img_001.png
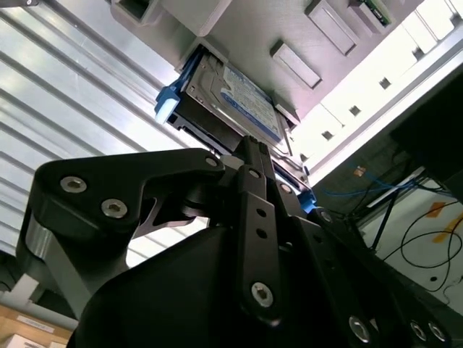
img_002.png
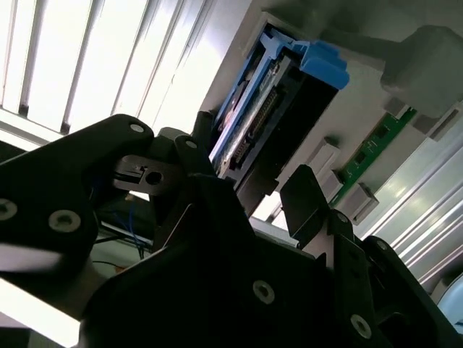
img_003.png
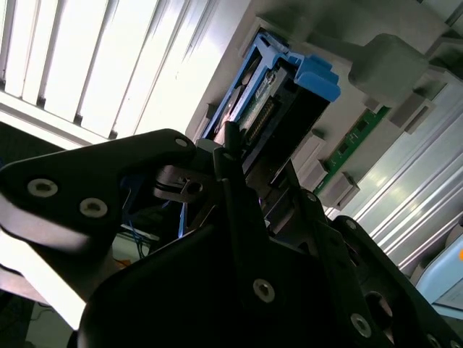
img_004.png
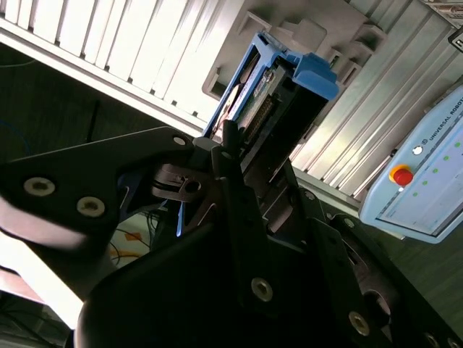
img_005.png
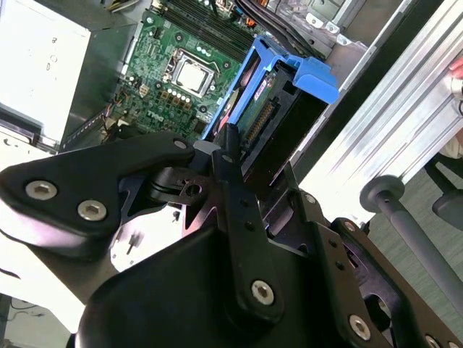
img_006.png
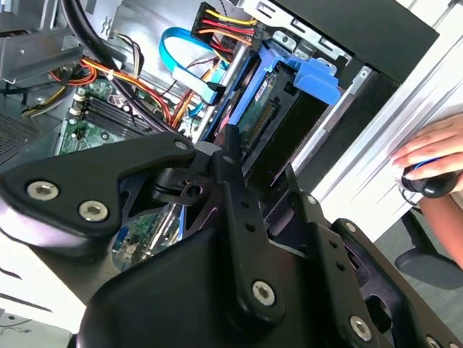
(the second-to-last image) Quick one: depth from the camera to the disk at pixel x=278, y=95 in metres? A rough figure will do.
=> Roughly 0.13 m from the viewpoint.
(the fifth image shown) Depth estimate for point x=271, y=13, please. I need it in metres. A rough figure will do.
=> Its depth is about 0.32 m.
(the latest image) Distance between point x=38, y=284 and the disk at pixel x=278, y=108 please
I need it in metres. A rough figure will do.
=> Looks like 0.11 m.
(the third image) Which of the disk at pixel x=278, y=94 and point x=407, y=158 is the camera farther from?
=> Point x=407, y=158 is further.
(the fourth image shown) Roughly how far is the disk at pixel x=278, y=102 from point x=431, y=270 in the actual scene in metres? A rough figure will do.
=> 2.36 m or so.
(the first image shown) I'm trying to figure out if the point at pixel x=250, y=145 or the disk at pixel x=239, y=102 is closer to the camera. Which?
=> The point, I think.
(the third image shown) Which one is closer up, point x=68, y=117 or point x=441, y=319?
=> Point x=441, y=319, I think.
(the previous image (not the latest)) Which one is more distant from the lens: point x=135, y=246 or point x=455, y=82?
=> Point x=135, y=246.
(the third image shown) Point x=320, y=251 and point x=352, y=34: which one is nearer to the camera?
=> Point x=320, y=251 sits closer.
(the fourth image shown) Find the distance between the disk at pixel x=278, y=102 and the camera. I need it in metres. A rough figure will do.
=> Somewhere near 0.13 m.
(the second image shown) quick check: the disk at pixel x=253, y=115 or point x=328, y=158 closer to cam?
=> Going with the disk at pixel x=253, y=115.
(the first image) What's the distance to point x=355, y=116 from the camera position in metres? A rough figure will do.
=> 0.32 m or so.
